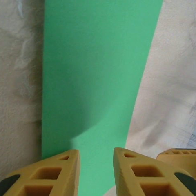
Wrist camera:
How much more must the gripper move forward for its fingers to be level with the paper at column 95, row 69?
0.9 in

